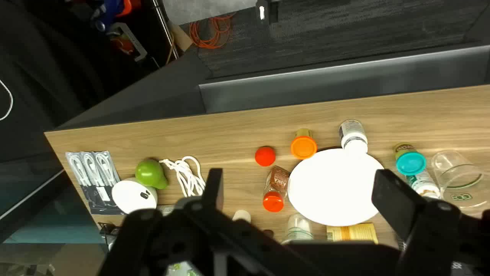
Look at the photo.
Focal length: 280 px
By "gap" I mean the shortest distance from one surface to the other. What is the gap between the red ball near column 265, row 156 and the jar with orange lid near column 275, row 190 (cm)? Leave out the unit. 2.7
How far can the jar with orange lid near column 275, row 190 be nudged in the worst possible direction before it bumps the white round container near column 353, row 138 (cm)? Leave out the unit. 14.6
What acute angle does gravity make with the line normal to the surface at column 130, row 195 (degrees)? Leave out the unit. 3
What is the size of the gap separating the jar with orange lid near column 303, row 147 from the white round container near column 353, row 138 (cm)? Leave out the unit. 4.6
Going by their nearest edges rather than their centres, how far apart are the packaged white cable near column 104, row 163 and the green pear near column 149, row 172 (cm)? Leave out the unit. 11.0
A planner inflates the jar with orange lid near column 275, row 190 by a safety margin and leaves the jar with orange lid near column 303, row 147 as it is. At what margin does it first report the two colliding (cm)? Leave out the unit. 6.9
